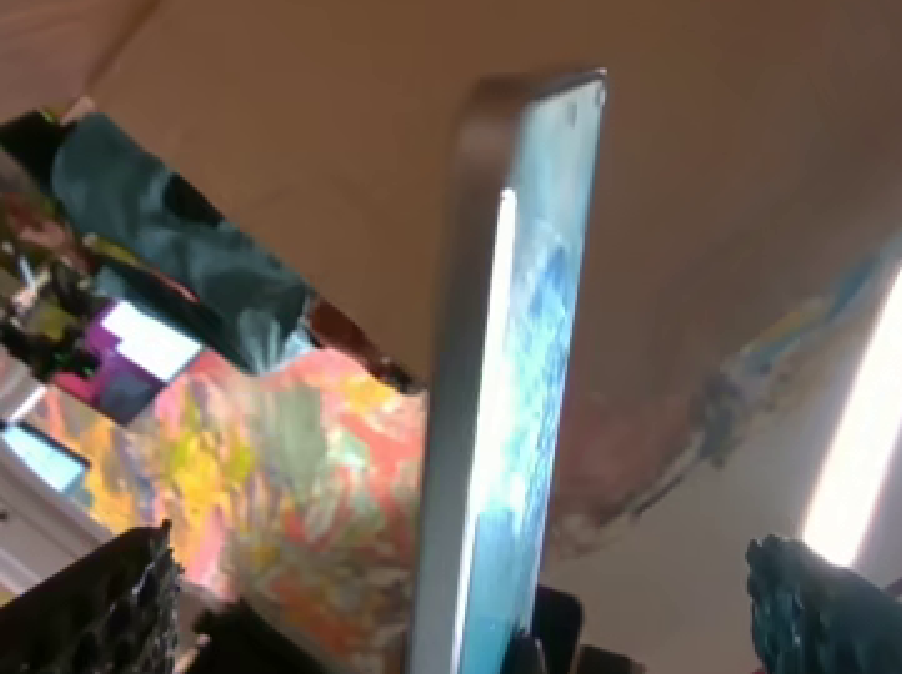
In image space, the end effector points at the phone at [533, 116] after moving up.
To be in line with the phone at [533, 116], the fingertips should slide 7 millimeters to the right.
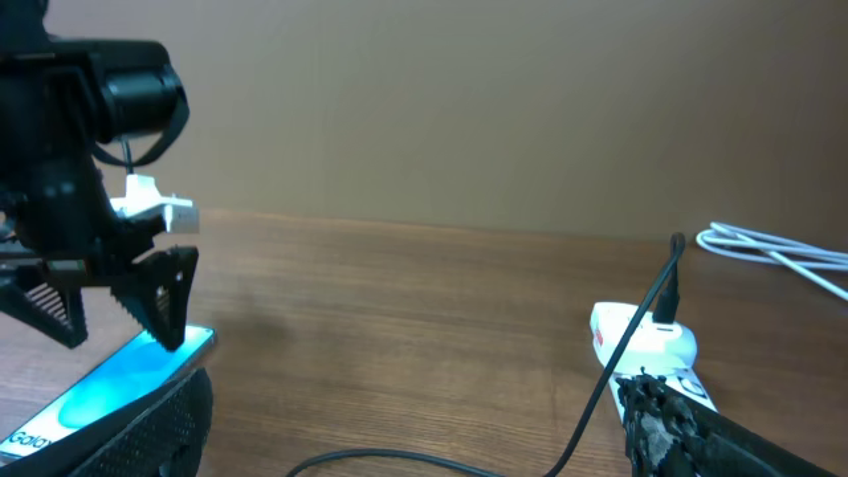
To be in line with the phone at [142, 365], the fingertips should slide 230 millimeters to the left.
